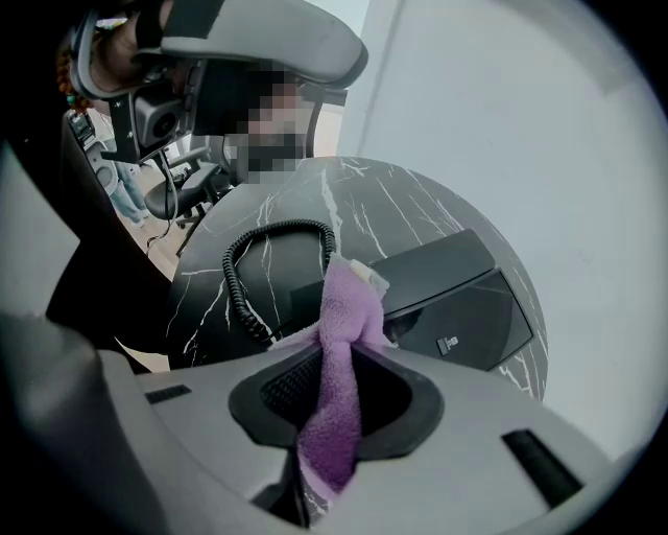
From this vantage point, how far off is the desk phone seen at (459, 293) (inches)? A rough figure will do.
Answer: 4
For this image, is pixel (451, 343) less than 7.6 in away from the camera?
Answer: yep
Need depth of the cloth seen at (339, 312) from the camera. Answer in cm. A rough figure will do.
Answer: 11
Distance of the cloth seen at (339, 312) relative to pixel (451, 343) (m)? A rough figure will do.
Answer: 0.09
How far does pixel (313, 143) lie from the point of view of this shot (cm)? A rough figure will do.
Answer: 73
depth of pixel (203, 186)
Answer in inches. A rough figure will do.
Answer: 17
